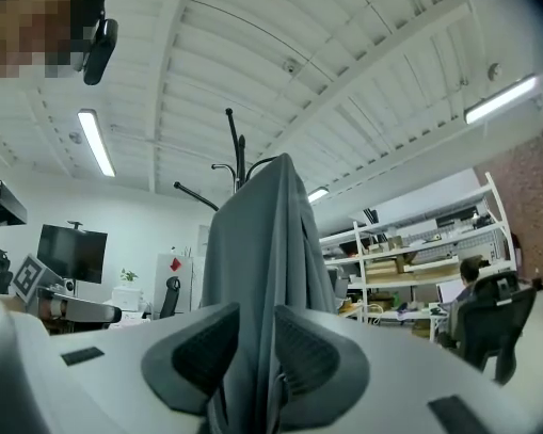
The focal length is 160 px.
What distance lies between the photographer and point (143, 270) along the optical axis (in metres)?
2.138

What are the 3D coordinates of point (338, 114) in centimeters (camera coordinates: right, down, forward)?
(79.2, -118.1, 165.6)

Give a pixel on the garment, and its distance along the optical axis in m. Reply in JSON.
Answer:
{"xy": [270, 264], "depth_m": 0.251}

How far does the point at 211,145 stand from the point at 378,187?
2874mm

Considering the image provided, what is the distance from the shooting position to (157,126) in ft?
4.882

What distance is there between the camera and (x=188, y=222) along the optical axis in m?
2.875

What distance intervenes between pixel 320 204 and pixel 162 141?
3424 millimetres

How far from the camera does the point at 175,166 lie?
2.343 m

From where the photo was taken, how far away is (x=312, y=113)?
59.20 inches

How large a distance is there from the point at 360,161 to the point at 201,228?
3.095m

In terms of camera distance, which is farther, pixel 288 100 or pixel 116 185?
pixel 116 185

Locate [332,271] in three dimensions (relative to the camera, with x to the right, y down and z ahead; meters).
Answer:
(0.904, 0.787, 2.242)

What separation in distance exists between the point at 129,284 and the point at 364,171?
3.869 meters

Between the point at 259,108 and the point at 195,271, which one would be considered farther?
the point at 195,271

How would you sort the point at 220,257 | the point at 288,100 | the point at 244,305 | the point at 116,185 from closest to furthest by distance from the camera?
the point at 244,305 < the point at 220,257 < the point at 288,100 < the point at 116,185

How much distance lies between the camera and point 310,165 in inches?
101.13

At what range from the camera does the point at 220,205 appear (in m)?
3.226

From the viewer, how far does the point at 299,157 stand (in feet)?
7.793
